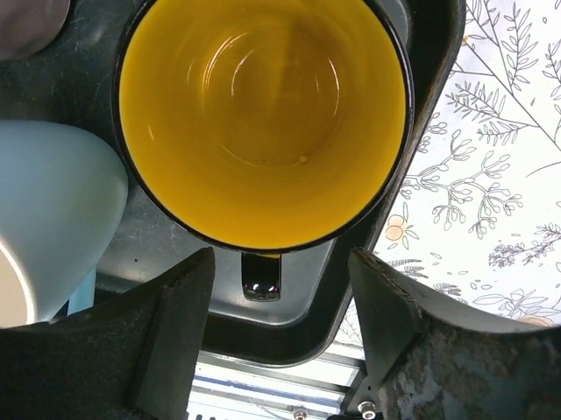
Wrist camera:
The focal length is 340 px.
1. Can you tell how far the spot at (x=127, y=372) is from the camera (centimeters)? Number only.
7.0
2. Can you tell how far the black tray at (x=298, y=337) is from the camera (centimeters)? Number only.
23.0
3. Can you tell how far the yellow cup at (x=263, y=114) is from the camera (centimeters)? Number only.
17.3
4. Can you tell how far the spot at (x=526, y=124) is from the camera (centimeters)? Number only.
18.4
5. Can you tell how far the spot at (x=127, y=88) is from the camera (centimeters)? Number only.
10.1
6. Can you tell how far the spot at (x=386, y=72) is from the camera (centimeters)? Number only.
10.8
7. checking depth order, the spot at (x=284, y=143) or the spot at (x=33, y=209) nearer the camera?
spot at (x=33, y=209)
